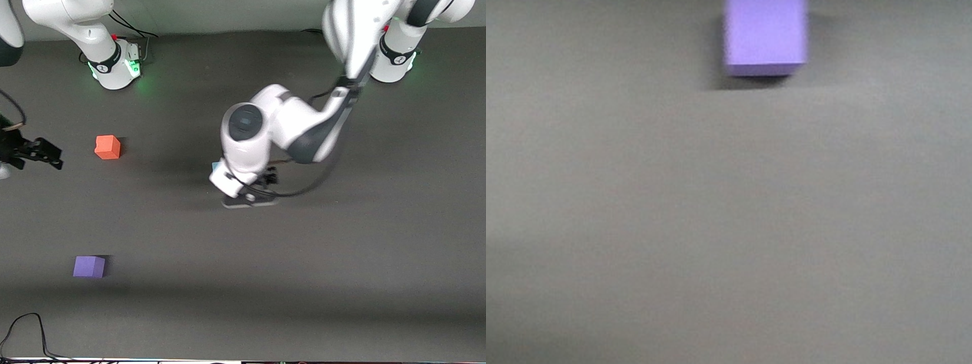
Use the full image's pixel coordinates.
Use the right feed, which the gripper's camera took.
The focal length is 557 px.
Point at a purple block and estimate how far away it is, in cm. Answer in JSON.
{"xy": [766, 29], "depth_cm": 45.9}
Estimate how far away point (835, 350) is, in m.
0.546
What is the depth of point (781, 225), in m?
0.534
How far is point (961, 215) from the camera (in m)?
0.527
